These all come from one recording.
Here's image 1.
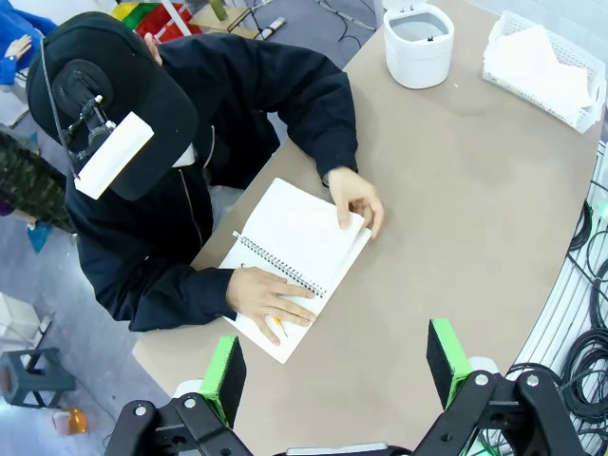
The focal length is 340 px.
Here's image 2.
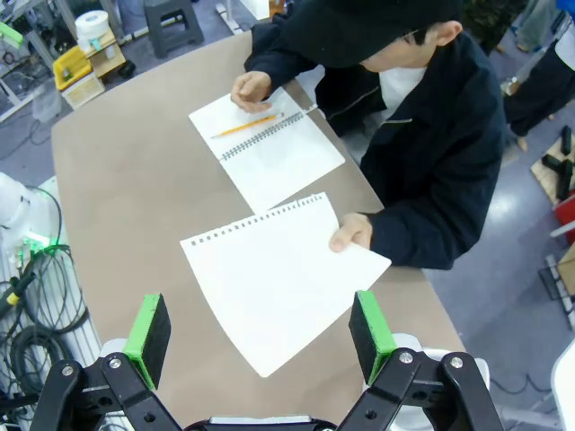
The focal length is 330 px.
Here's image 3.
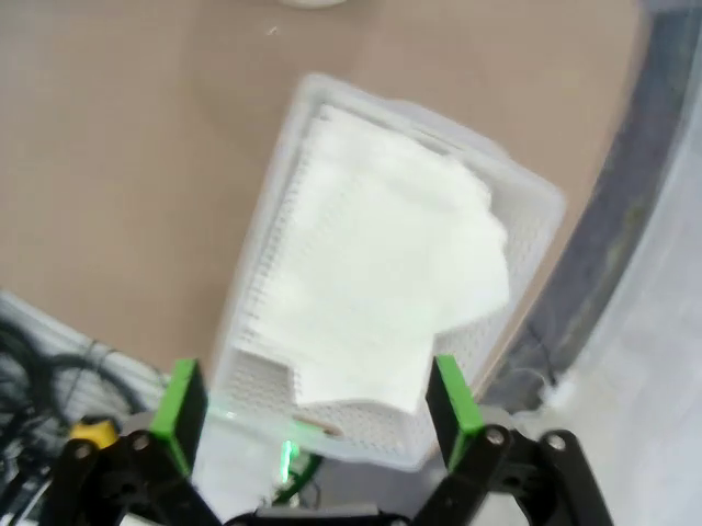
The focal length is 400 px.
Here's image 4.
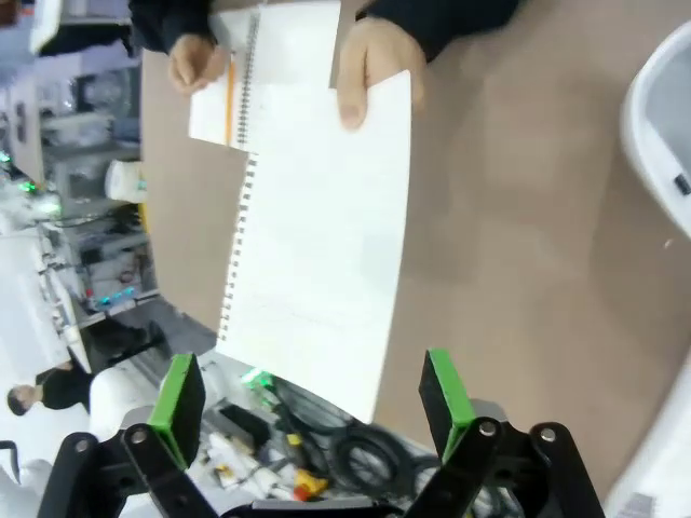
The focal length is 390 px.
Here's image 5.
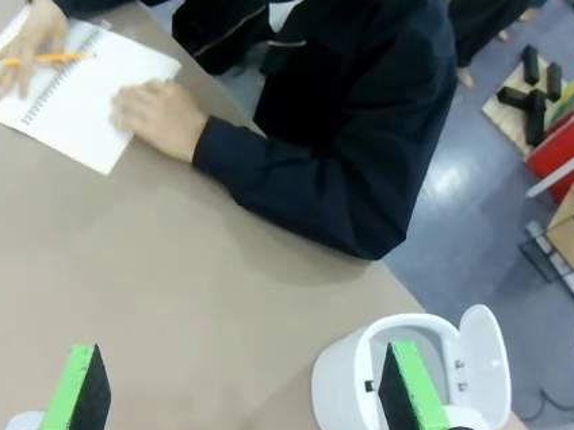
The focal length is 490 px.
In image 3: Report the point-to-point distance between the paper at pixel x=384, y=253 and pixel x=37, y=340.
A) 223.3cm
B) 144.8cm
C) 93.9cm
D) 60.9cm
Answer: D) 60.9cm
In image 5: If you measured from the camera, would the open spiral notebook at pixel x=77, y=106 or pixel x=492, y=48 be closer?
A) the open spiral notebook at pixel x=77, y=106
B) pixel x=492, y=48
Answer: A) the open spiral notebook at pixel x=77, y=106
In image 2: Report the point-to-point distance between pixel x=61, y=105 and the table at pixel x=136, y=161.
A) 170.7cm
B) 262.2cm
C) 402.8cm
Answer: A) 170.7cm
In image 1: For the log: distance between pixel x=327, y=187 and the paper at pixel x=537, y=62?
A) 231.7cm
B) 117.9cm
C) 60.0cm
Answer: C) 60.0cm
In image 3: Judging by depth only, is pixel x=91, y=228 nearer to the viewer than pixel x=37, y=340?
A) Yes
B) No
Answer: A) Yes
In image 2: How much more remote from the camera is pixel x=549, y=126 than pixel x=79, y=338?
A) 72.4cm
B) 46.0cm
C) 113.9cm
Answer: C) 113.9cm
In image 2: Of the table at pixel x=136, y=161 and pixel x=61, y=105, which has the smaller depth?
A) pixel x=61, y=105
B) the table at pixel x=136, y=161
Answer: B) the table at pixel x=136, y=161
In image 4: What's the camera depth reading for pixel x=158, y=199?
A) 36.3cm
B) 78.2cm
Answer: B) 78.2cm
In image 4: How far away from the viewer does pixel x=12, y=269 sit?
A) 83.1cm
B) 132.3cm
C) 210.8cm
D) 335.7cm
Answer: C) 210.8cm
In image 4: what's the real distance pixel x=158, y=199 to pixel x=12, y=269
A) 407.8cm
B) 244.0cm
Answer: B) 244.0cm
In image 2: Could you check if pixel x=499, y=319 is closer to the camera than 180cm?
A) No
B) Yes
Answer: B) Yes
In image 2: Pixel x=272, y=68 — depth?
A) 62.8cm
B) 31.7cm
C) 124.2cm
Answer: A) 62.8cm
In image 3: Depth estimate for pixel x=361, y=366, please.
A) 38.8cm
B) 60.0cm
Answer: A) 38.8cm
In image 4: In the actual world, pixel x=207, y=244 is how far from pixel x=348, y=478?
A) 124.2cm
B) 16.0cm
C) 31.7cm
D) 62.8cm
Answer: D) 62.8cm
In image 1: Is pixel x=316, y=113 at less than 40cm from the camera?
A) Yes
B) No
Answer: B) No
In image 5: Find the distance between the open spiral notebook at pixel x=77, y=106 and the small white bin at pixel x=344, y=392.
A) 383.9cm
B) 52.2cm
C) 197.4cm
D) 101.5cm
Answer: B) 52.2cm
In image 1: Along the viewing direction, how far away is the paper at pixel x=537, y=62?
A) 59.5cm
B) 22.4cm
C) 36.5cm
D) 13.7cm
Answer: A) 59.5cm
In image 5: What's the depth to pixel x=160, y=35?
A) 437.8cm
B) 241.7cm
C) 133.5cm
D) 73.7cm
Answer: D) 73.7cm
